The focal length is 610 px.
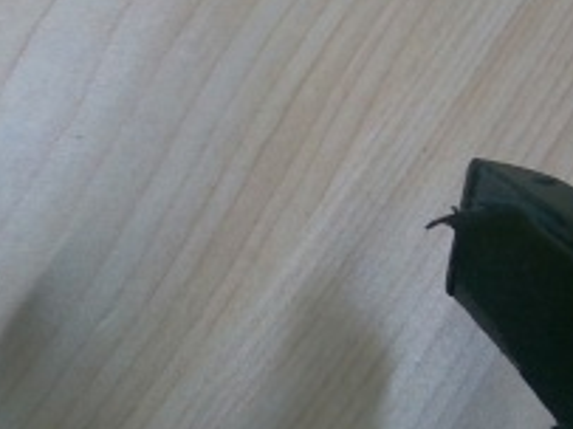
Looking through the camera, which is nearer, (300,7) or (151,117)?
(151,117)

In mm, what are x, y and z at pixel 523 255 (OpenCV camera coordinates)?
(32, 6, 92)

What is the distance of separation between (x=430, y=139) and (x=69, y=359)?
88mm

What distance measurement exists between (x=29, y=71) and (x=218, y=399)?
79 millimetres

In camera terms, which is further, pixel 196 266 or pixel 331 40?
pixel 331 40

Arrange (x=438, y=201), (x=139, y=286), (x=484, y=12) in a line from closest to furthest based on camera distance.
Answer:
(x=139, y=286) → (x=438, y=201) → (x=484, y=12)

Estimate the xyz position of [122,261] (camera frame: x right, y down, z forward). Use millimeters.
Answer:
(-31, 9, 114)

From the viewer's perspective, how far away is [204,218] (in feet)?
0.396

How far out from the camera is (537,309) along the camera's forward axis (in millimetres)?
90

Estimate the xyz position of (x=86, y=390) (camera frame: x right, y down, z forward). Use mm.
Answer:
(-35, 31, 103)

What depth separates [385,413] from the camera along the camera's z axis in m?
0.115

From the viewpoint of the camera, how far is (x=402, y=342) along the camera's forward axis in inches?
4.75

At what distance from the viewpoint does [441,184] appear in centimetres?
13.6

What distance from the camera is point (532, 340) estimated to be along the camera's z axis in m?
0.091

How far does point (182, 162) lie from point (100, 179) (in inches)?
0.67

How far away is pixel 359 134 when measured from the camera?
0.137 m

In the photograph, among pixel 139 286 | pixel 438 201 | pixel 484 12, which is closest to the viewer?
pixel 139 286

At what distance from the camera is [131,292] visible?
0.112m

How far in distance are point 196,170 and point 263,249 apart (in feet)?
0.070

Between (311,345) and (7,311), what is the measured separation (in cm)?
5.6

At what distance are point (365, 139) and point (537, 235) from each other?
54 millimetres

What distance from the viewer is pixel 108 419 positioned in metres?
0.102

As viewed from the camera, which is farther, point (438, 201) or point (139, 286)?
point (438, 201)
